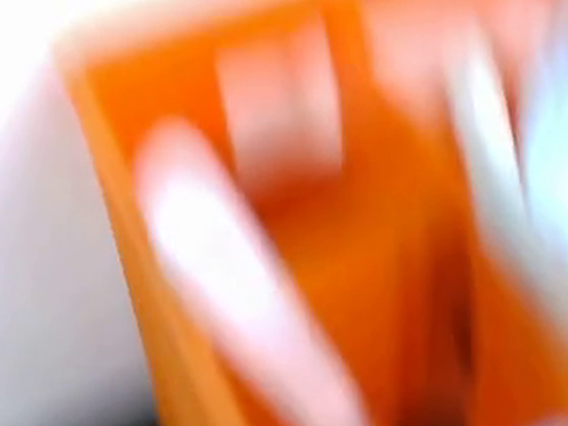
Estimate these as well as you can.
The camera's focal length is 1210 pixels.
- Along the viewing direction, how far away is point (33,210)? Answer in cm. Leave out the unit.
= 34.8
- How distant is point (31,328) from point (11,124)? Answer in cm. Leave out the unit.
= 7.3
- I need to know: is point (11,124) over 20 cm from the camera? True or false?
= true
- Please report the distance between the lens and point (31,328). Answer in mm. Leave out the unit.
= 371
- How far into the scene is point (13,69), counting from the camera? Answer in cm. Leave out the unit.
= 32.0
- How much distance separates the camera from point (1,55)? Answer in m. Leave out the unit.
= 0.317
